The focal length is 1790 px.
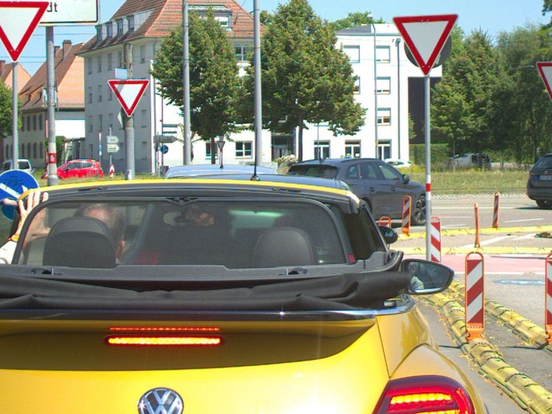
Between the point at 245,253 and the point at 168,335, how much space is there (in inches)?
52.3

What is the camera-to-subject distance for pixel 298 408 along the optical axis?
449 cm

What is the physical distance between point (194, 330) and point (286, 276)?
1.11 meters

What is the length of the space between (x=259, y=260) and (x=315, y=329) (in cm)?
103

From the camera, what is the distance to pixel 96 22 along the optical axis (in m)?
25.5

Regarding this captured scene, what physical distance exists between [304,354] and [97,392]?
1.78 feet

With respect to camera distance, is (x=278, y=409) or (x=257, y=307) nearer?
(x=278, y=409)

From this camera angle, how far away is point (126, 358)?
179 inches

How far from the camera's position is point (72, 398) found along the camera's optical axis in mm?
4516

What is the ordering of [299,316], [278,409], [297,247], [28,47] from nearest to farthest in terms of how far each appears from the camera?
[278,409], [299,316], [297,247], [28,47]

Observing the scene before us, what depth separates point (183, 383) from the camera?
4.49 meters

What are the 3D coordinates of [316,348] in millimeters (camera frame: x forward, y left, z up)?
(4603, -104, -361)

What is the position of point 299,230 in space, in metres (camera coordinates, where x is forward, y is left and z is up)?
(5.76, -0.08, -0.07)

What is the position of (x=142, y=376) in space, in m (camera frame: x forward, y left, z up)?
(4.51, 0.34, -0.43)

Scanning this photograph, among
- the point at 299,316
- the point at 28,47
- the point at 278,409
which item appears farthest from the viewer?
the point at 28,47

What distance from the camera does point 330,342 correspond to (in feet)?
14.9

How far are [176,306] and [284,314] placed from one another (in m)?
0.29

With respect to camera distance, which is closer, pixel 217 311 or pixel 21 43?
pixel 217 311

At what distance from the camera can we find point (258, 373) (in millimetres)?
4516

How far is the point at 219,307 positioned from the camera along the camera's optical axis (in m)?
4.84

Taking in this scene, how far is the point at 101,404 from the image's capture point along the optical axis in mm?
4436

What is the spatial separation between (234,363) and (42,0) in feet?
70.0

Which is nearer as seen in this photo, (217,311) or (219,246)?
(217,311)
